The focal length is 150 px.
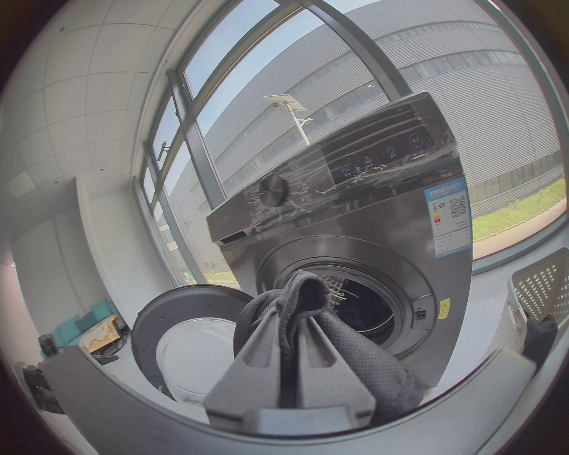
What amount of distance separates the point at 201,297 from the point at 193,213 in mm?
1779

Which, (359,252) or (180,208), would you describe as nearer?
(359,252)

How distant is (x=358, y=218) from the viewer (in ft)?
0.727

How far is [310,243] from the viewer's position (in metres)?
0.287

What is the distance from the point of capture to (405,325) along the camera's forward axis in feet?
0.785

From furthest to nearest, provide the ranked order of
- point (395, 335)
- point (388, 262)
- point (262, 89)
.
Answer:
point (262, 89) > point (395, 335) > point (388, 262)

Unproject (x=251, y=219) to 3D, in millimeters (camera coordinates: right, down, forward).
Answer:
(-73, -15, 328)

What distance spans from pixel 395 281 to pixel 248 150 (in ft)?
3.860

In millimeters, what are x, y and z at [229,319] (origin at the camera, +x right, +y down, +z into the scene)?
(-148, 246, 359)

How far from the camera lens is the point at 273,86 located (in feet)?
2.629

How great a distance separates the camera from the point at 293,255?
32.1cm

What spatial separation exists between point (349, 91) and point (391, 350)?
1.085 meters

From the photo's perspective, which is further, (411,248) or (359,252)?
(359,252)

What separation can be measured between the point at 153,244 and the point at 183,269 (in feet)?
3.490

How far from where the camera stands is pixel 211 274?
2052mm

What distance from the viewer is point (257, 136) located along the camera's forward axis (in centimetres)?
99.0

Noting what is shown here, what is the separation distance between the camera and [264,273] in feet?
1.283

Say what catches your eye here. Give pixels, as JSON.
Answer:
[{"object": "garment", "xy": [368, 362]}]
